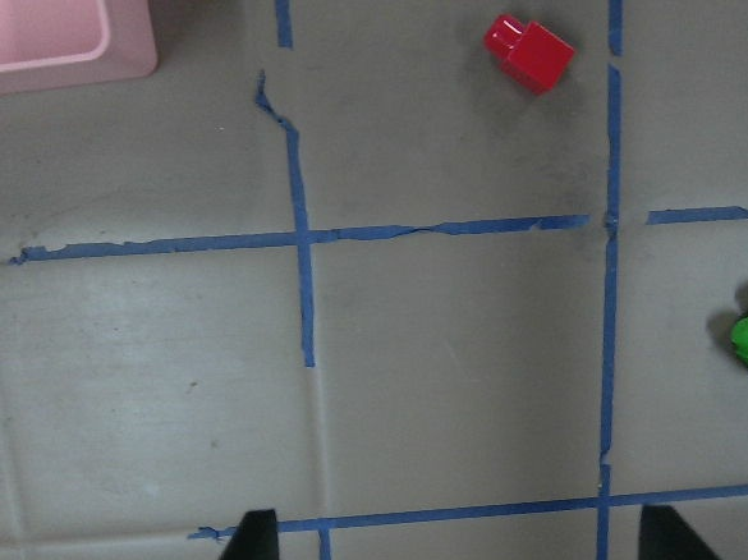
For the fingers to point straight at the red block, how much horizontal and vertical travel is needed in cm? Round it.
7 cm right; 20 cm up
How far forward along the gripper's pointing direction does the red block sit relative to the gripper's fingertips in cm? Round it.
26 cm
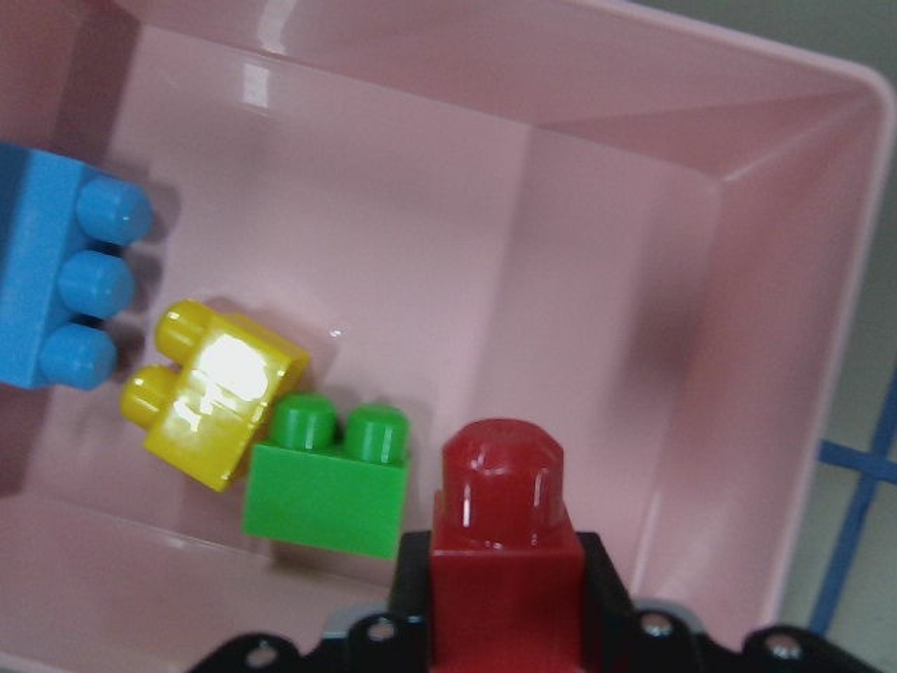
For the fingers to point straight at the box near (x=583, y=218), how much horizontal and vertical travel is needed in cm? Round it.
5 cm right; 10 cm up
How far forward along the gripper's pointing direction does the box sit relative to the gripper's fingertips in cm? Round it.
14 cm
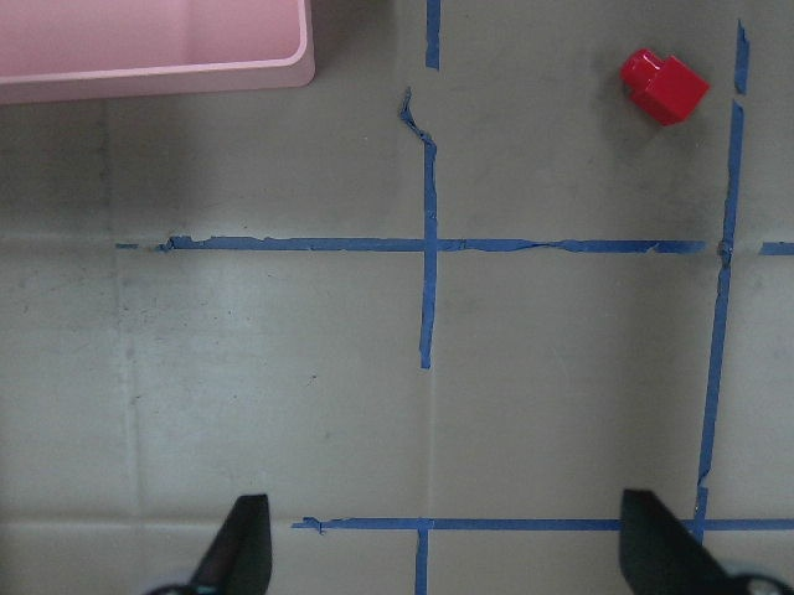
For the fingers to point straight at the red block, how much horizontal and vertical travel is needed in cm? Round it.
18 cm right; 18 cm up
How far forward along the gripper's pointing direction does the red block sit relative to the gripper's fingertips in cm? Round it.
27 cm
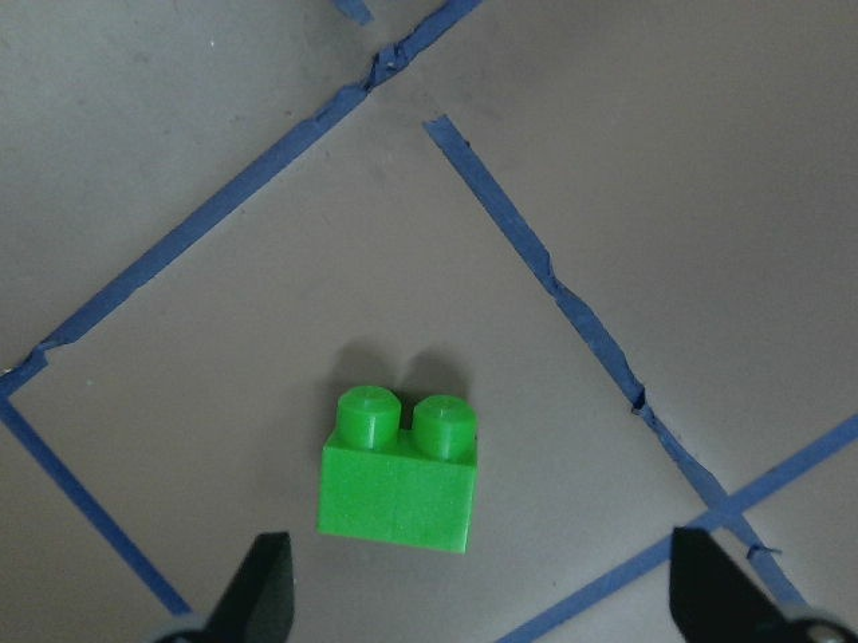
How far forward along the gripper's pointing direction does the green brick sit relative to the gripper's fingertips in cm? Round it.
9 cm
